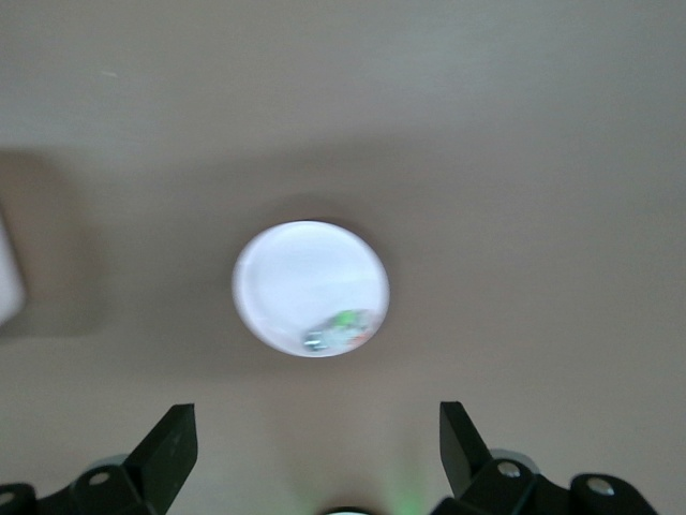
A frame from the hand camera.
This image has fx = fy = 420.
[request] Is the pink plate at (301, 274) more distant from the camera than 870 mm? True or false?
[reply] false
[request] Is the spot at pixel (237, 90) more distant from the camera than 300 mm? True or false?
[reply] true
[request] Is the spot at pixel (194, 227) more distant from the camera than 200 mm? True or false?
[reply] true
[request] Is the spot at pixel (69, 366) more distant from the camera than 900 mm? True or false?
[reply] false
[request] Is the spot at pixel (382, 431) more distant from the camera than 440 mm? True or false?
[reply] true
